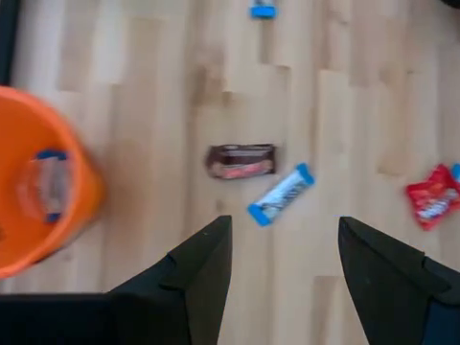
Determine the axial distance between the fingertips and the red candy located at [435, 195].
The gripper's remaining advance to be level with the red candy located at [435, 195] is 28.5 centimeters.
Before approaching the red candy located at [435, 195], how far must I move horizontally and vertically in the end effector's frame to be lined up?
The alignment correction needed for the red candy located at [435, 195] in the gripper's frame is 22.6 centimeters right and 11.1 centimeters down.
